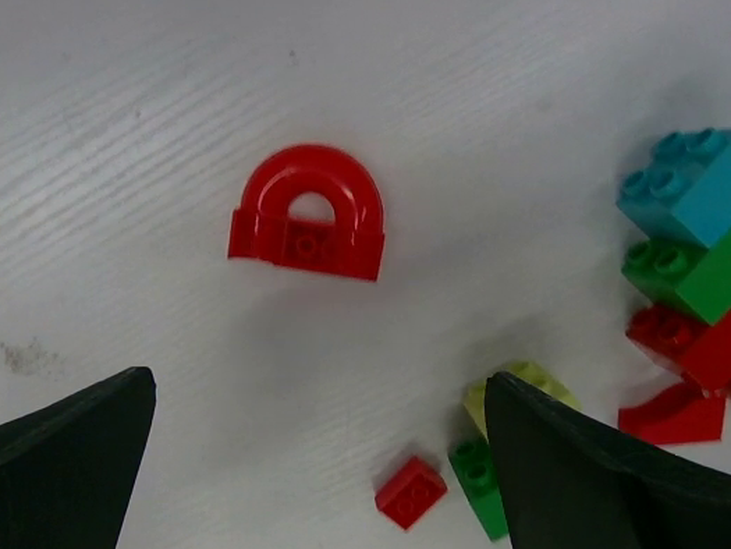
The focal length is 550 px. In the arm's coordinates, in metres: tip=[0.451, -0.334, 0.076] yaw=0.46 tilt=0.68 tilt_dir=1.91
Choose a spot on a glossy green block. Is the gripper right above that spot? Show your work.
Glossy green block: pixel (472, 464)
Spot straight below the gripper: (307, 339)
Offset right in the image ≈ 0.059 m
Offset up in the image ≈ -0.044 m
Image right, in the arm's axes = (cos(yaw), sin(yaw)) = (cos(0.46), sin(0.46)) = (0.896, 0.444)
Image up, in the arm's axes = (-sin(yaw), cos(yaw)) = (-0.444, 0.896)
Move = offset right * image right + offset up * image up = 0.059 * (0.896, 0.444) + (-0.044) * (-0.444, 0.896) = (0.072, -0.013) m
Goal = tip + move = (0.451, -0.334) + (0.072, -0.013) = (0.523, -0.347) m
Length of the move = sqrt(0.072^2 + (-0.013)^2) = 0.073 m
Lined up (within 0.02 m)? 0.073 >= 0.02, so no
